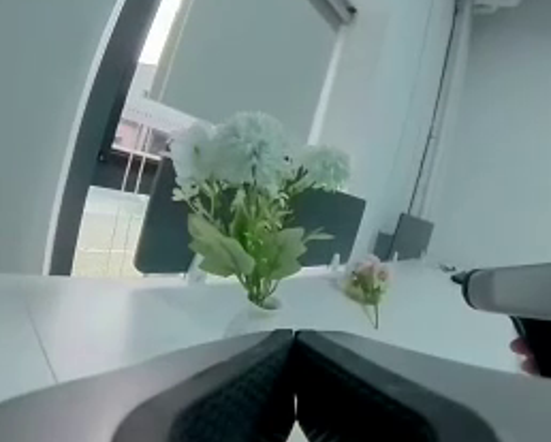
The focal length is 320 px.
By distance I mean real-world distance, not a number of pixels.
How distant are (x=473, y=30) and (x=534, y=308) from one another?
278.9cm

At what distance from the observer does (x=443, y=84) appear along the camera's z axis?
1.906 metres

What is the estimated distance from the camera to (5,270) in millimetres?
507

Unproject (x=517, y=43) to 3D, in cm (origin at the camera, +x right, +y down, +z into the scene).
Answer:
(183.0, -128.8, 183.5)

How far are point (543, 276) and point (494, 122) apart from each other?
2.433 metres

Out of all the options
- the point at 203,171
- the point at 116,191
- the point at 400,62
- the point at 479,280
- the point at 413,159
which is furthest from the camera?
the point at 413,159

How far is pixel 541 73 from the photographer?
1.762 metres

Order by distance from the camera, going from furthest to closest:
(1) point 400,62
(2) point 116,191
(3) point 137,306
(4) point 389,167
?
(4) point 389,167 → (1) point 400,62 → (2) point 116,191 → (3) point 137,306

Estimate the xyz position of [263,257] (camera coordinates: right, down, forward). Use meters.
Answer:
(-0.010, 0.030, 0.266)

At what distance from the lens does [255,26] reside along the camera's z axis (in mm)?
833

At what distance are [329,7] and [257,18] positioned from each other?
413 mm

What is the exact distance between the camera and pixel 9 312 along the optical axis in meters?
0.317

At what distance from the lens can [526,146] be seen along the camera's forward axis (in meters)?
1.853

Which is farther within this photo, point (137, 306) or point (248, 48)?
point (248, 48)

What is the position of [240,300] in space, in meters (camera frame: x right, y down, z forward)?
(-0.066, 0.149, 0.607)

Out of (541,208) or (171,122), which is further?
(541,208)

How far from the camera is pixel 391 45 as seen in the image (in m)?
1.145

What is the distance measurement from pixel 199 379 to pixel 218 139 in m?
0.189

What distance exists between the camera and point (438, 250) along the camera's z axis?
85.70 inches

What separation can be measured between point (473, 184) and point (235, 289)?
2.074 metres

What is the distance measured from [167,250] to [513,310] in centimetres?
51.1

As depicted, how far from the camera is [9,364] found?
249mm

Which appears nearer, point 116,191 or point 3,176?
point 3,176
